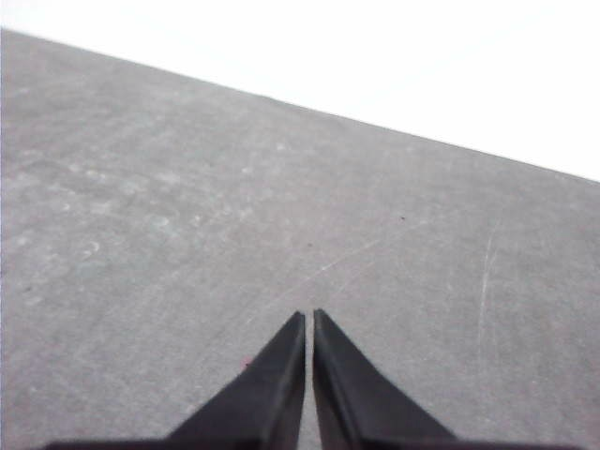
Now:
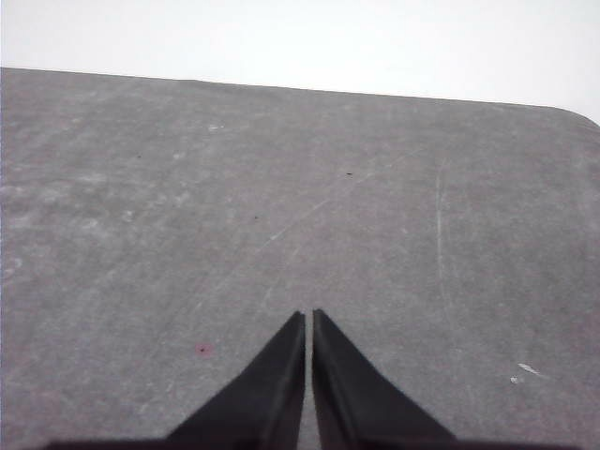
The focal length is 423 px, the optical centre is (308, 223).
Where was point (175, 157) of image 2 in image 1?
[244, 170]
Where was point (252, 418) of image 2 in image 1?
on the gripper
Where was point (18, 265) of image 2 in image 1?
[95, 249]
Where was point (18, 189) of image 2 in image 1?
[102, 176]
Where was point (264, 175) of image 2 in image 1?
[322, 204]
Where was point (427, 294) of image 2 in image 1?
[463, 357]
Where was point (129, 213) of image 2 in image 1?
[197, 218]
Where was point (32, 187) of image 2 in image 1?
[115, 177]
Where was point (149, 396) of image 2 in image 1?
[196, 397]
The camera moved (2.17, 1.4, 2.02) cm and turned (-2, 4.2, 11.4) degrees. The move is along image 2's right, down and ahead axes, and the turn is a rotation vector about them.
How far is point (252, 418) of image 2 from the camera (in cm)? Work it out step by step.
Match in image 1: it moves with the camera, so can't triangulate
Depth by eye: about 7.2 cm
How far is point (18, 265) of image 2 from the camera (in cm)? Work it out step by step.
Match in image 1: (95, 249)
Lens distortion: small
With the camera's turn undone = (95, 249) rotated by (2, -4.2, -11.4) degrees = (64, 281)
Parallax in x = 64 - 18 = 46 px
Pixels from centre = 64 - 308 = -244 px
Depth = (focal length * move right - pixels from centre * move ahead) / parallax = (423 * 2.17 - (-244) * 2.02) / 46 = (917.91 - (-492.88)) / 46 = 1410.79 / 46 = 30.7 cm
